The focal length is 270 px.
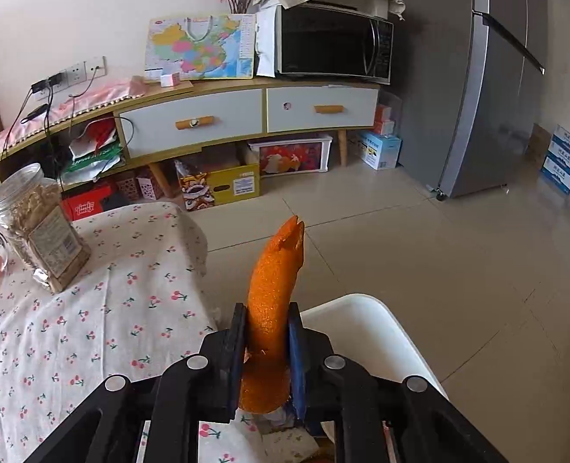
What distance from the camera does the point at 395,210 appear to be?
0.943 meters

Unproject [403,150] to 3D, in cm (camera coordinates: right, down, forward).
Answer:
(56.0, -38.2, 113.8)

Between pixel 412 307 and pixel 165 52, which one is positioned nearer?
pixel 412 307

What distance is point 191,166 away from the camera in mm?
907

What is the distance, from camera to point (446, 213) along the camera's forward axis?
948 millimetres

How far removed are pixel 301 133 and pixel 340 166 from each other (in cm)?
25.9

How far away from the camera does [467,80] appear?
68.9cm

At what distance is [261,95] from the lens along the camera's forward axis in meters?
0.814

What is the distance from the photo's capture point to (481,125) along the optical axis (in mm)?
768

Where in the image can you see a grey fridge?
[486,84]

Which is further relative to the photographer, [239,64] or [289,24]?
[239,64]

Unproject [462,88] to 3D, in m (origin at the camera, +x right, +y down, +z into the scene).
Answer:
(0.658, -0.529, 0.722)

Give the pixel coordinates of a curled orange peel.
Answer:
(274, 284)

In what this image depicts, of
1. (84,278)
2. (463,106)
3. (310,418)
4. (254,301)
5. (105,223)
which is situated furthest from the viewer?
(463,106)

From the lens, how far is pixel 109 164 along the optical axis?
0.694 m

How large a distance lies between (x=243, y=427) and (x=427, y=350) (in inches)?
20.94

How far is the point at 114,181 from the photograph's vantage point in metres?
0.875

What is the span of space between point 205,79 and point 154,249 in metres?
0.793

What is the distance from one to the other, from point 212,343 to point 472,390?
0.671 m

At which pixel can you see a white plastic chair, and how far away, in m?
(372, 336), 0.339 m
